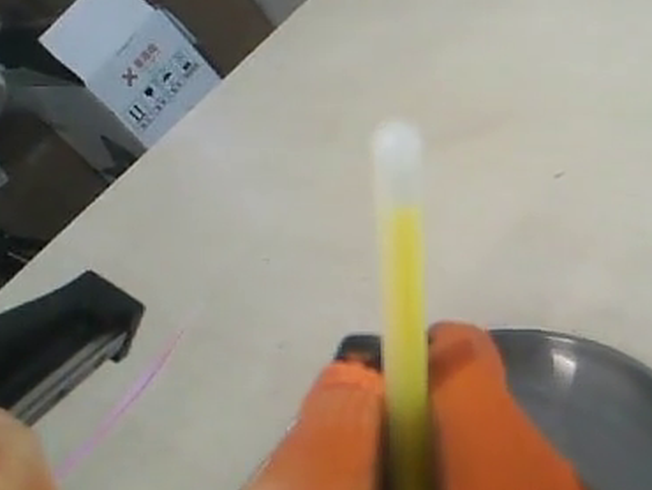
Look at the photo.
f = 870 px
Guess how far pixel (571, 212) is from the lens. Report lengths in centimetres. Answer: 48.4 centimeters
distance pixel (141, 348) and pixel (610, 48)
Report lengths in centimetres. Answer: 38.4 centimeters
How far away does pixel (288, 351) sit from the point where this was shot? Report lengths in centimetres. Answer: 53.6 centimeters
Tell me how far into the scene pixel (141, 348) sits, measured from the camera. Report lengths in centimetres. Answer: 62.6 centimeters
what is distance of pixel (626, 154) to the camera
Report lengths in centimetres. Answer: 49.2 centimeters
As seen in the photo, which lies farther from the camera: pixel (610, 48) or pixel (489, 448)? Answer: pixel (610, 48)
how far away is pixel (626, 22) from the camera in this shot
Report lengths in centimetres. Answer: 58.2 centimeters
